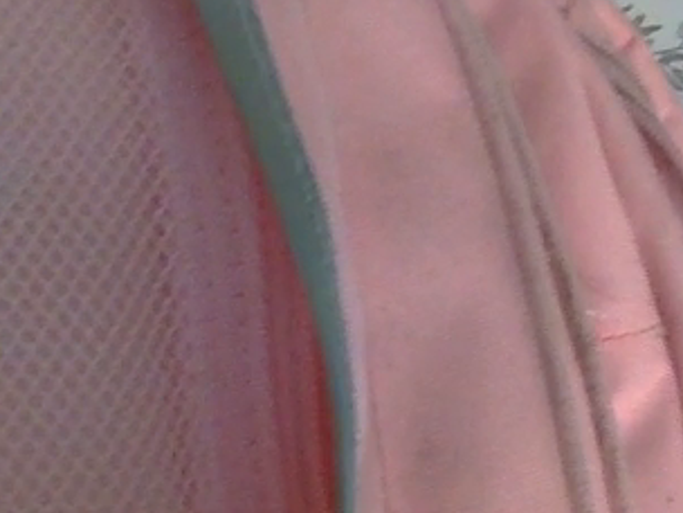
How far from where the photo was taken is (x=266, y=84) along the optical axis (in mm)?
118

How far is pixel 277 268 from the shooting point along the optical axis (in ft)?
0.38

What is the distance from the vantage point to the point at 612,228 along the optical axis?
0.575 feet

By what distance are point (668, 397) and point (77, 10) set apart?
132 millimetres

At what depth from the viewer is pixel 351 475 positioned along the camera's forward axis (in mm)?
110

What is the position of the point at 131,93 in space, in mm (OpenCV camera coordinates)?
(-26, -20, 113)

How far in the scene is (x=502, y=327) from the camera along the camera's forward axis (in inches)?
4.96

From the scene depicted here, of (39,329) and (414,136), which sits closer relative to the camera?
(39,329)

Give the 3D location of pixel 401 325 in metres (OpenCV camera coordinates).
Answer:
(0.008, 0.009, 0.119)

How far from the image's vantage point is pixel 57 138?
4.24 inches

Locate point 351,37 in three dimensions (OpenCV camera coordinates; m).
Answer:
(0.002, -0.031, 0.129)

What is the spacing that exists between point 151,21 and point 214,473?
5.8cm

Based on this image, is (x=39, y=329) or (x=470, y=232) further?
(x=470, y=232)

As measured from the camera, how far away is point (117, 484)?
101 millimetres

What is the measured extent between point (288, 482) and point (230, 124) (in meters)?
0.05

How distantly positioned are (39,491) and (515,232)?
76 millimetres

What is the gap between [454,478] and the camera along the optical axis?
116 mm

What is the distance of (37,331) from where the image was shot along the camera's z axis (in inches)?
3.99
